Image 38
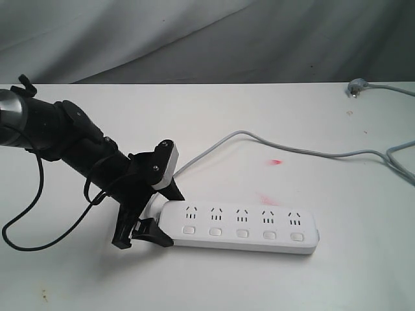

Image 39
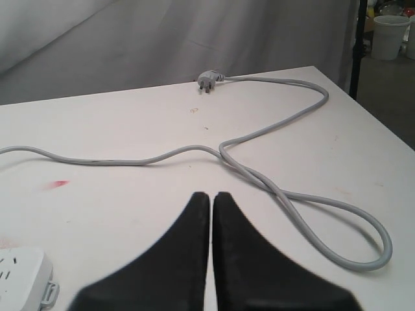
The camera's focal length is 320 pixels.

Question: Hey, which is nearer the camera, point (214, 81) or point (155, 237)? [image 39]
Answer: point (155, 237)

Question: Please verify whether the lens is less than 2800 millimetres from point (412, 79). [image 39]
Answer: yes

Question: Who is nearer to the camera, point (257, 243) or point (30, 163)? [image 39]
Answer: point (257, 243)

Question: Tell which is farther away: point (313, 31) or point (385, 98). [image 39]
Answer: point (385, 98)

